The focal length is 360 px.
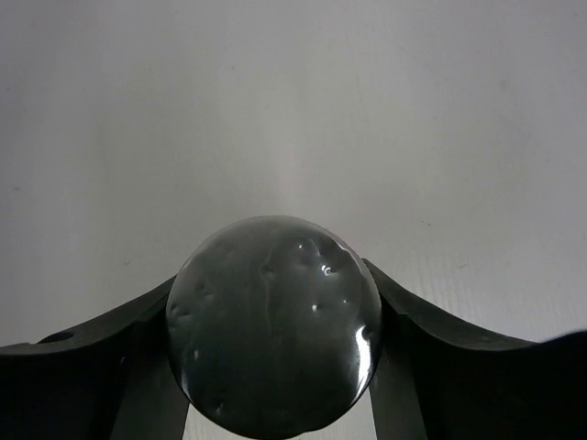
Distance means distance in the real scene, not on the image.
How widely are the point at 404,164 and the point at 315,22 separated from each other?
12.7 cm

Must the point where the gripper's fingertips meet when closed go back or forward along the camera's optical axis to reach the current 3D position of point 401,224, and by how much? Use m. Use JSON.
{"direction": "forward", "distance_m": 0.094}

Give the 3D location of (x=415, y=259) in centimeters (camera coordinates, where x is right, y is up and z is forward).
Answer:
(8.0, -2.5, 23.9)

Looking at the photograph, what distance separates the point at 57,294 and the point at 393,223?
0.24m

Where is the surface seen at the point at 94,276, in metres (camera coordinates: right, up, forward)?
(-0.139, -0.037, 0.250)

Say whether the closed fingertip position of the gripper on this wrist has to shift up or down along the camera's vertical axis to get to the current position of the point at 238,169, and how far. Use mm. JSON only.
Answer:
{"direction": "up", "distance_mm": 57}

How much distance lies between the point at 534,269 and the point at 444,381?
217mm

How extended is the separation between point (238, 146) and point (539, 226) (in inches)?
8.32

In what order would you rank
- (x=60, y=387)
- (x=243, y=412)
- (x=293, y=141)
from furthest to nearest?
(x=293, y=141), (x=243, y=412), (x=60, y=387)

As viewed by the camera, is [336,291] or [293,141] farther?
[293,141]

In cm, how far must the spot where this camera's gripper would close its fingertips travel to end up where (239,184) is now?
11.9

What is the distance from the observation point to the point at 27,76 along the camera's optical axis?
0.28 metres

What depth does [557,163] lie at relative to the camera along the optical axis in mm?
244

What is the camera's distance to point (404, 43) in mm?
263

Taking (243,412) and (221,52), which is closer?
(243,412)

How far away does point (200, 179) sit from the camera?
256 mm

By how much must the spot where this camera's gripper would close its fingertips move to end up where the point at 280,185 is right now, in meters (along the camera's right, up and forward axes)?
(-0.005, 0.045, 0.103)

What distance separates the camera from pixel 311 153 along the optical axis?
10.02 inches

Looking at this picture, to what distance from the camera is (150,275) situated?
0.813 ft

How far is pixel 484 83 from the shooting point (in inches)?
10.05

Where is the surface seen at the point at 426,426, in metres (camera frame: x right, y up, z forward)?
(0.026, -0.041, 0.072)

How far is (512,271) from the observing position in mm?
235

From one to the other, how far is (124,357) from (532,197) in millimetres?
260

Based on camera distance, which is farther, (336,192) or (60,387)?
(336,192)

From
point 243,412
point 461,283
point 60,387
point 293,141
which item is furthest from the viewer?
point 293,141

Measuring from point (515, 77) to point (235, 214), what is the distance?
0.22m

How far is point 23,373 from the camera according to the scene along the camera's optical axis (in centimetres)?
4.8
